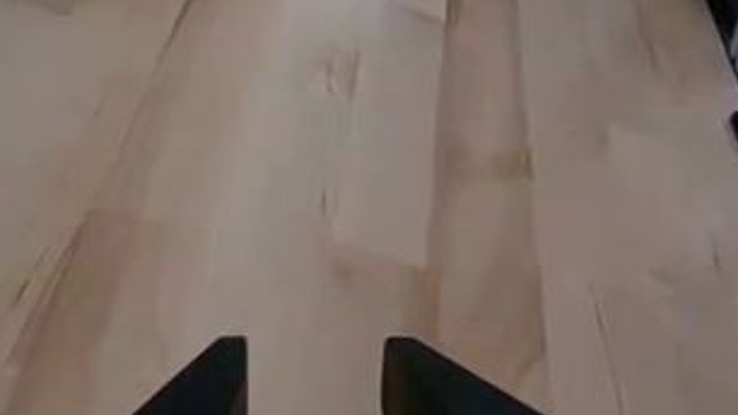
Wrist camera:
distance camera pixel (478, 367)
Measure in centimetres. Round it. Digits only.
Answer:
30
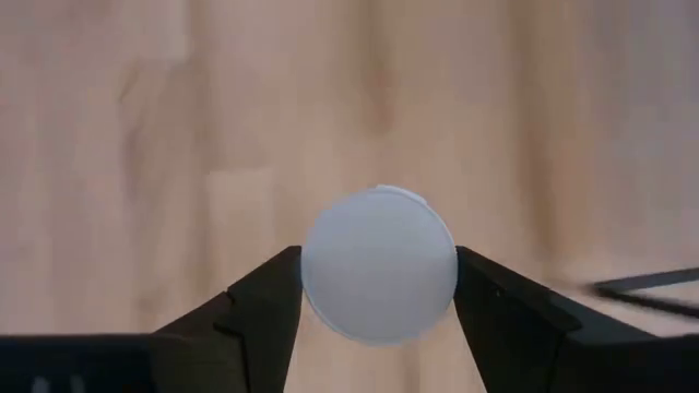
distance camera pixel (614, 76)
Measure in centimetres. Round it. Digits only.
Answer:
31
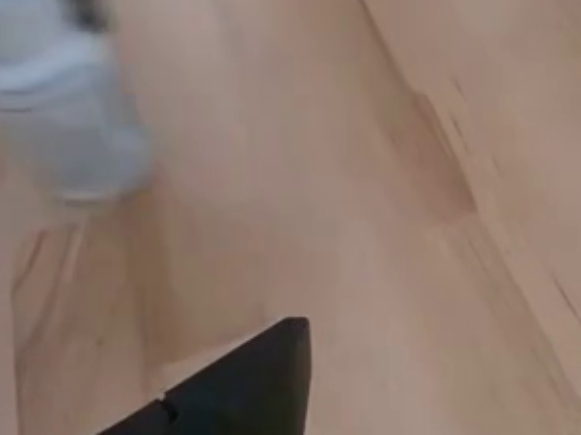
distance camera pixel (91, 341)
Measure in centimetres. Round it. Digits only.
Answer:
25
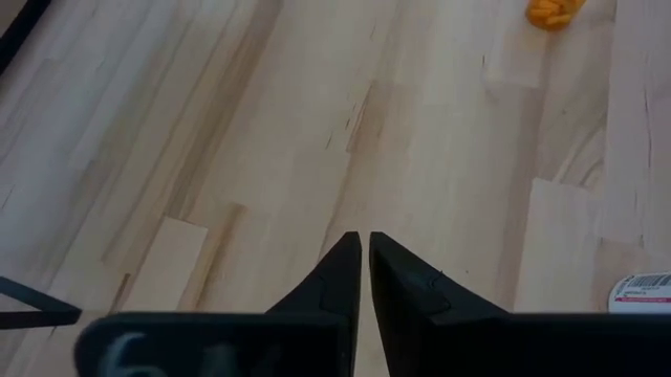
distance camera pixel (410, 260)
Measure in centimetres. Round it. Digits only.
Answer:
8
